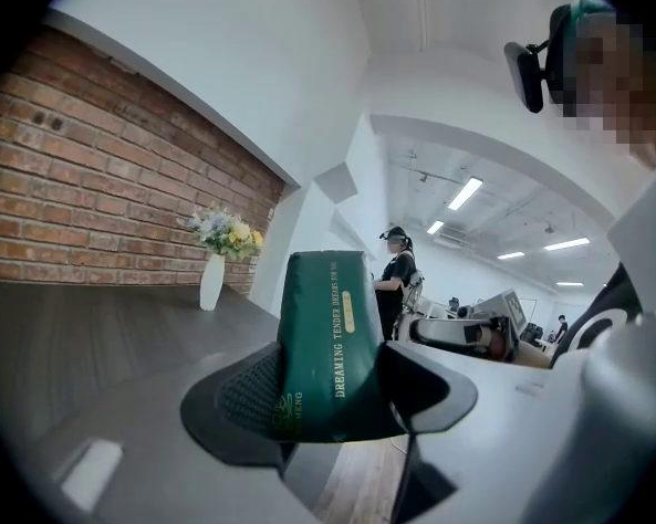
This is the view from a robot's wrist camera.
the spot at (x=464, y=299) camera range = 3879 mm
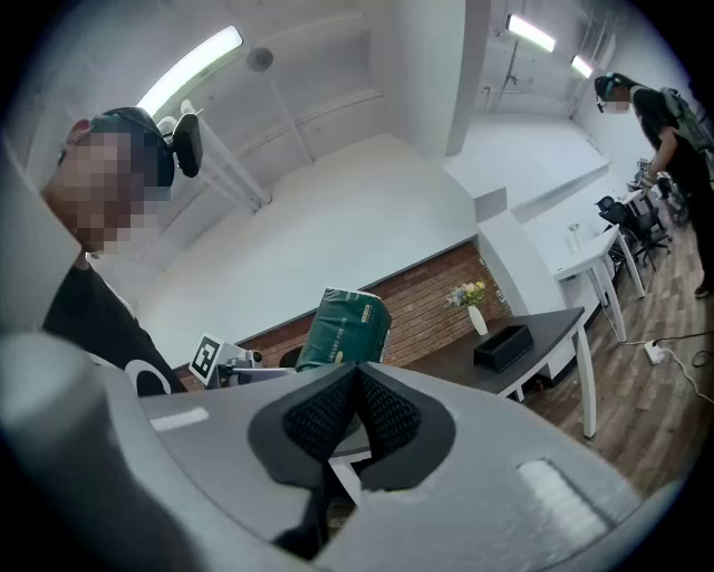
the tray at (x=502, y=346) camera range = 456 mm
